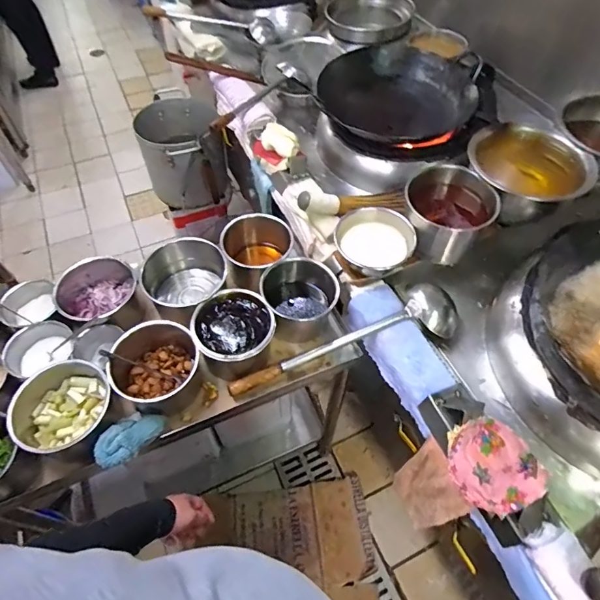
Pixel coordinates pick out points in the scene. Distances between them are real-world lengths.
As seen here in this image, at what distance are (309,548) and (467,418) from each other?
0.877 meters

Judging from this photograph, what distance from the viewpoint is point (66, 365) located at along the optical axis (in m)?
0.751

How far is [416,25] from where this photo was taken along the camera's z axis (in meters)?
1.580

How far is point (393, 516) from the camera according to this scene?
53.24 inches

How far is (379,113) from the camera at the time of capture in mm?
1344

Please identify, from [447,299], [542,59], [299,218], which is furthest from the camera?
[542,59]

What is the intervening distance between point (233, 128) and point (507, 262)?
0.857 m

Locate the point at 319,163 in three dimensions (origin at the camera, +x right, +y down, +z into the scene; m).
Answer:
(0.063, -0.432, 1.320)

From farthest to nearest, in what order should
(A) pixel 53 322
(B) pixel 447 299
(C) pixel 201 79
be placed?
(C) pixel 201 79 → (B) pixel 447 299 → (A) pixel 53 322

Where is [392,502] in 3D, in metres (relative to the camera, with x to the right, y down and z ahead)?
(0.303, 0.665, 1.372)

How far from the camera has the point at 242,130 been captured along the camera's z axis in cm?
125.8

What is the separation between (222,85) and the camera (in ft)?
4.468

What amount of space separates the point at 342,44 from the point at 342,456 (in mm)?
1523

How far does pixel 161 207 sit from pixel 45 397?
1685mm

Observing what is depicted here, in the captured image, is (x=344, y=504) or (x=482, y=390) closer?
(x=482, y=390)

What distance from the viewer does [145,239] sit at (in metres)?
2.183

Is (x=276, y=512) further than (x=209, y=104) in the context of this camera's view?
No

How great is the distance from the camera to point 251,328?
80.1 cm

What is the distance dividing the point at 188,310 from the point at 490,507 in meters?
0.611

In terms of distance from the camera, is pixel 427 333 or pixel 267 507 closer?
pixel 427 333

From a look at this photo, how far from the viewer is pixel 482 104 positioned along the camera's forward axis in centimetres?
117.4

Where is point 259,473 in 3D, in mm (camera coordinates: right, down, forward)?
(-137, 592, 1428)

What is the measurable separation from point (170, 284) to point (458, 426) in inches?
25.77
